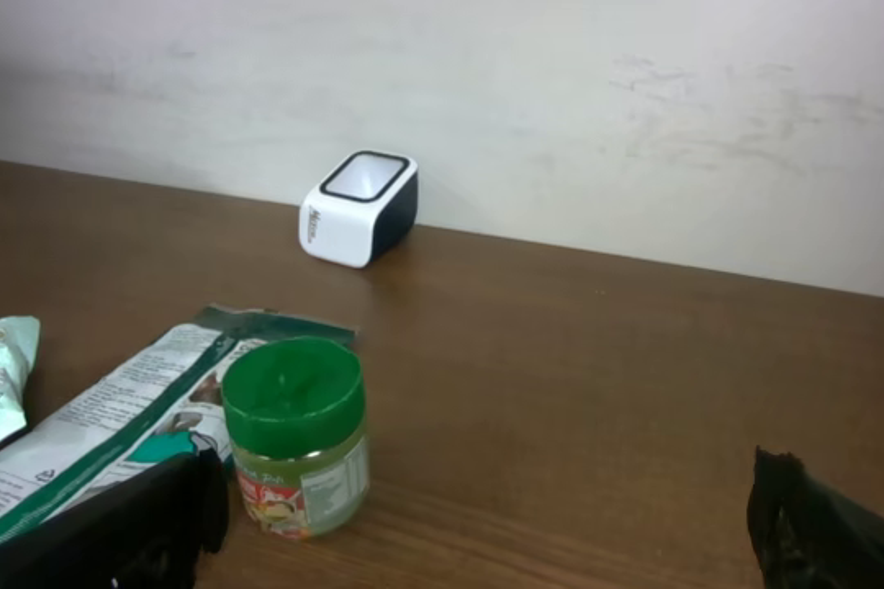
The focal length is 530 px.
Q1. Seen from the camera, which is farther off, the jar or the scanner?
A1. The scanner

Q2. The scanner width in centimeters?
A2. 12.3 cm

